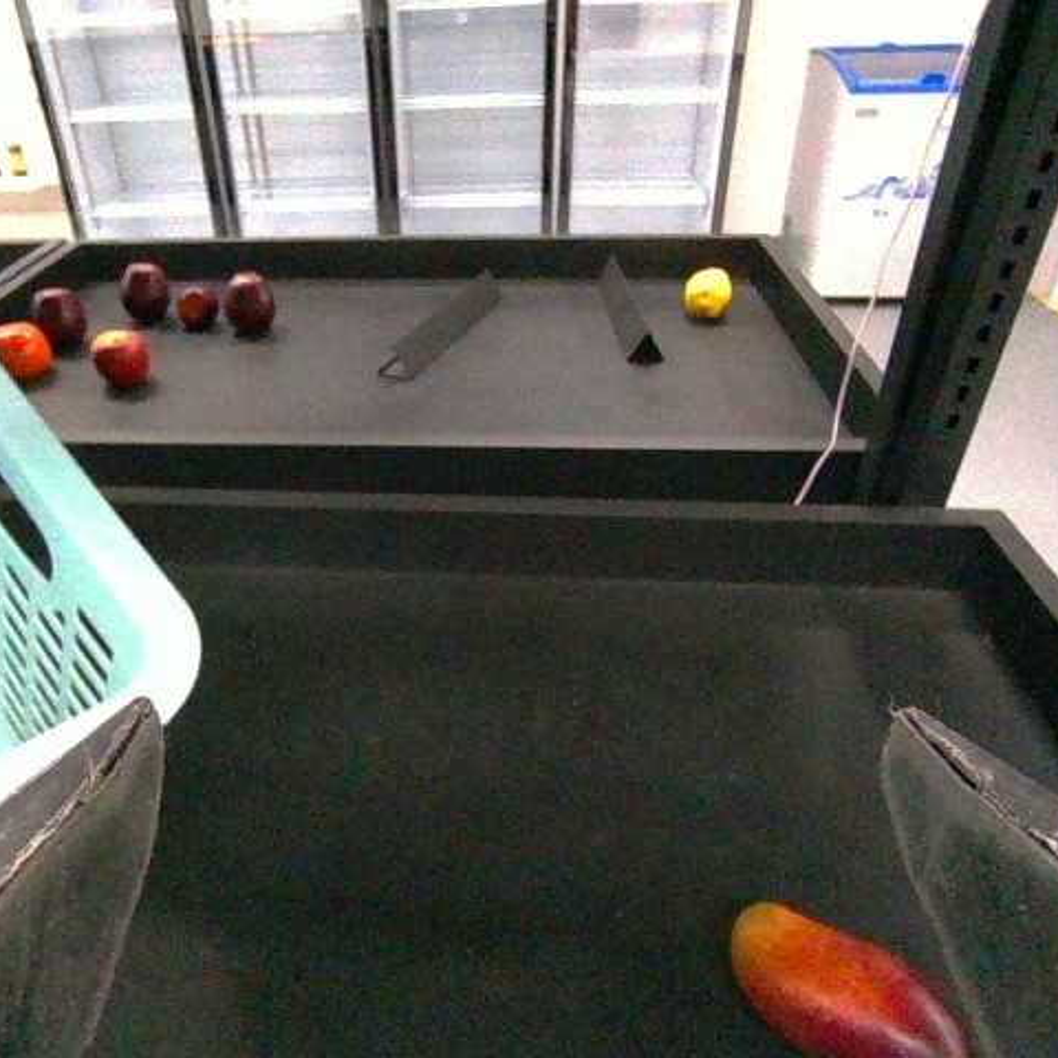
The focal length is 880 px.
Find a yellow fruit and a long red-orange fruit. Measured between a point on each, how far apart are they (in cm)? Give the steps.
Yellow fruit: pixel (708, 294), depth ~ 130.0 cm
Long red-orange fruit: pixel (845, 988), depth ~ 43.5 cm
Difference in the image plane ~ 61.8 cm
Depth difference = 130.0 - 43.5 = 86.5 cm
Total distance = sqrt(difference in the image plane**2 + depth difference**2) = sqrt(61.8**2 + 86.5**2) = 106.3 cm
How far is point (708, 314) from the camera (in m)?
1.320
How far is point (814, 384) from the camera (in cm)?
112.4
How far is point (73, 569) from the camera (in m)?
0.312
